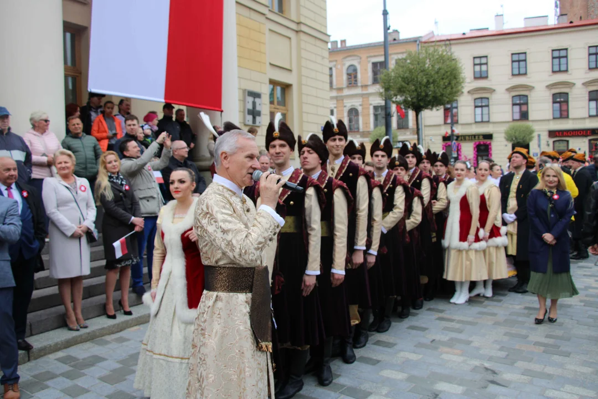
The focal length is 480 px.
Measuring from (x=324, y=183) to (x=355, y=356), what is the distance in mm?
1889

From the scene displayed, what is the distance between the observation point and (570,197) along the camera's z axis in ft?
19.5

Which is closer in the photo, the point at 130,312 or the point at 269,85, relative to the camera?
the point at 130,312

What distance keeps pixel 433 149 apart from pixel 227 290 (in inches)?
1611

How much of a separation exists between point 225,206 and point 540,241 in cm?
489

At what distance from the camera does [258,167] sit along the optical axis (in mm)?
2723

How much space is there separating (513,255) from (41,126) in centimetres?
776

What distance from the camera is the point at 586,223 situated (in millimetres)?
5812

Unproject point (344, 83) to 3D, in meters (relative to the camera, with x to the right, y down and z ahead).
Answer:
(4.65, -11.74, 48.56)

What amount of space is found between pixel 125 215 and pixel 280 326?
2.88 meters

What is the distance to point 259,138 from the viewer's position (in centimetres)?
1403

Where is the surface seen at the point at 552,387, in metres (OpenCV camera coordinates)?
(2.24, 1.65, 4.21)

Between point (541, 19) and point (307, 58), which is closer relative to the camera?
point (307, 58)

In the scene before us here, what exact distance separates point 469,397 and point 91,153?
619cm

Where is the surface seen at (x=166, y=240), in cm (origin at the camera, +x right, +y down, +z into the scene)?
(-106, 33, 384)

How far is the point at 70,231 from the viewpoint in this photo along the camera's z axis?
5387 millimetres

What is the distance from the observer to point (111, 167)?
6.14 meters

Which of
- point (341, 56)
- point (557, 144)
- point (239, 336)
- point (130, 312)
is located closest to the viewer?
point (239, 336)

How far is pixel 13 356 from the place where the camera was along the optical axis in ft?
13.0

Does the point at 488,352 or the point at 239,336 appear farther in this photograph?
the point at 488,352

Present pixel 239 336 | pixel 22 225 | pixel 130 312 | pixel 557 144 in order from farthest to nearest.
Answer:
pixel 557 144
pixel 130 312
pixel 22 225
pixel 239 336

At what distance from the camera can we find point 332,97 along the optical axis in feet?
161

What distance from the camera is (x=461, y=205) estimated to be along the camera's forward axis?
23.9 ft
